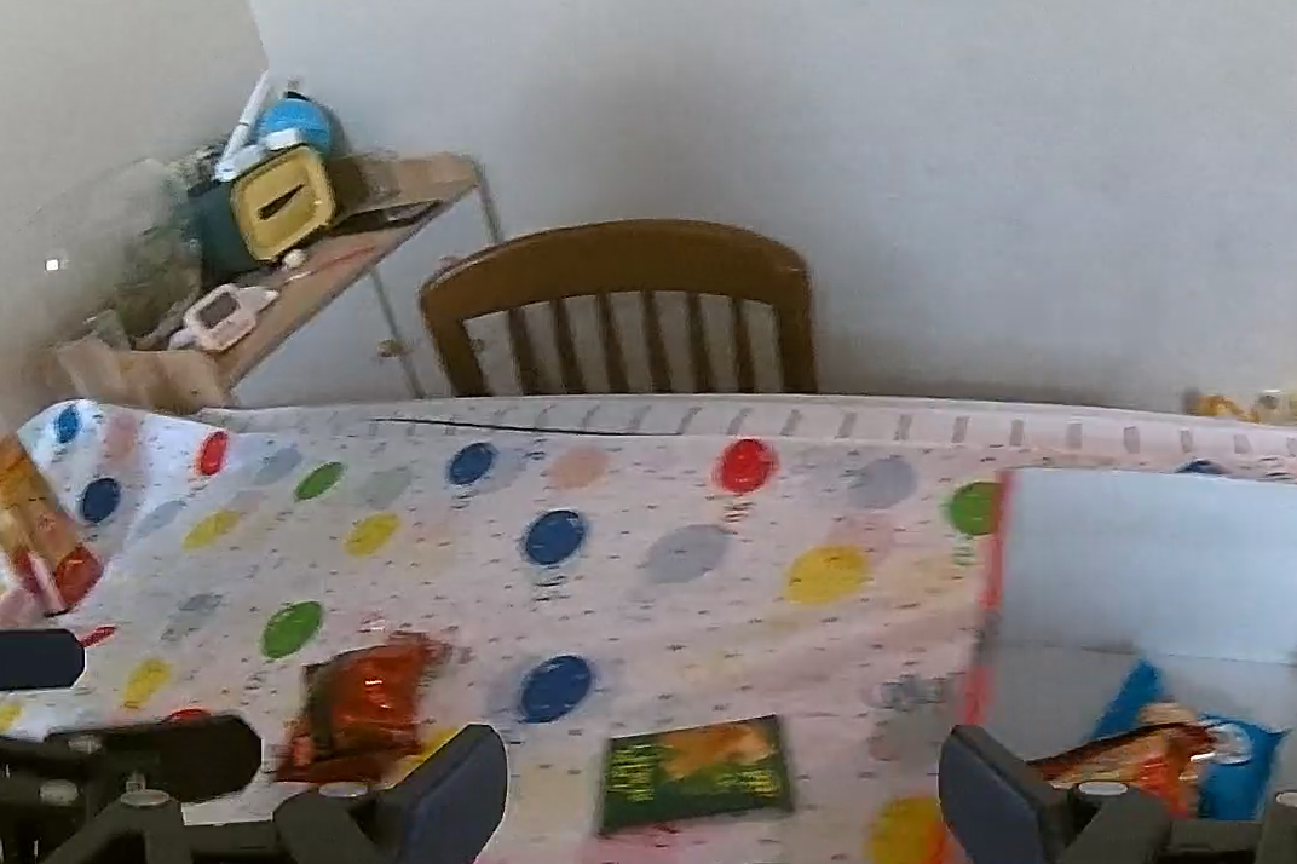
deeper object, the balloon-print cloth vs the box at x=1274, y=599: the balloon-print cloth
real length of the green cracker packet: 3.2 in
the green cracker packet depth estimate: 15.5 in
